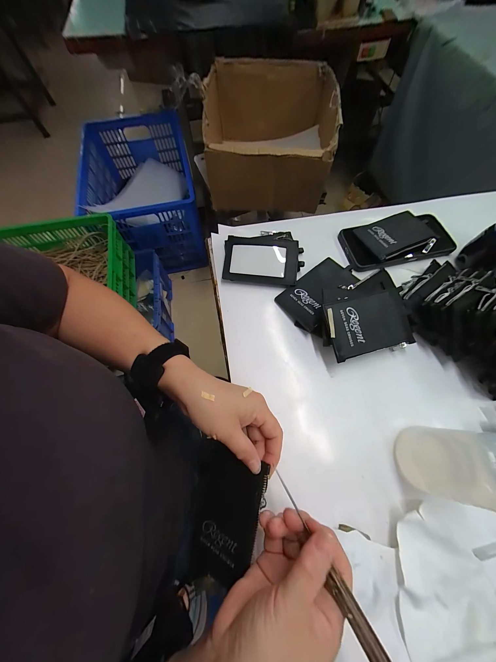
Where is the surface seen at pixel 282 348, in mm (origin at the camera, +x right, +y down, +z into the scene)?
(47, 23, 304)

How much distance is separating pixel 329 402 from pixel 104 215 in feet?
3.326

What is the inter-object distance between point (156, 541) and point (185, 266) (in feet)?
3.941

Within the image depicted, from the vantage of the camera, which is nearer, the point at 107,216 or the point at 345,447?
the point at 345,447

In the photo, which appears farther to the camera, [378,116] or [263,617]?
[378,116]

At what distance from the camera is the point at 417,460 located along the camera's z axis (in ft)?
0.763

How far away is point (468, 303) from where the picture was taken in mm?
269

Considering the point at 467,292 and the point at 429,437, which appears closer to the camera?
the point at 429,437

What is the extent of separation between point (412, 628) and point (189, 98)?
7.734 feet

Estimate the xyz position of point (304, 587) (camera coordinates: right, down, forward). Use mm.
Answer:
(38, 170, 149)

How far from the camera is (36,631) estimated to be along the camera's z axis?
13.5 centimetres

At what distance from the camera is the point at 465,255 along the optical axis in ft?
1.139

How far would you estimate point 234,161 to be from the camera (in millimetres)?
670

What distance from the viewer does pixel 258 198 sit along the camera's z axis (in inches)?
31.65

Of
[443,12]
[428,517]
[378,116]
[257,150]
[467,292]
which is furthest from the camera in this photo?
[378,116]

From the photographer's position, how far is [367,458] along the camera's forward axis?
249 mm

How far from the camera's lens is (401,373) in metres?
0.289

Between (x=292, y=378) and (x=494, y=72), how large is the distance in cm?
107.0

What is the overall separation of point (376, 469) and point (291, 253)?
29.3cm

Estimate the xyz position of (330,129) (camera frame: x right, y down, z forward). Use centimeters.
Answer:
(29.1, -71.4, 79.2)

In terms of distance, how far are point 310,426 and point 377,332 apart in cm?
13.9

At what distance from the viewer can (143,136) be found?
3.918ft

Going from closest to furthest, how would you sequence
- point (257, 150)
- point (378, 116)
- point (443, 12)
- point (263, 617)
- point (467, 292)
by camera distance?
point (263, 617), point (467, 292), point (257, 150), point (443, 12), point (378, 116)
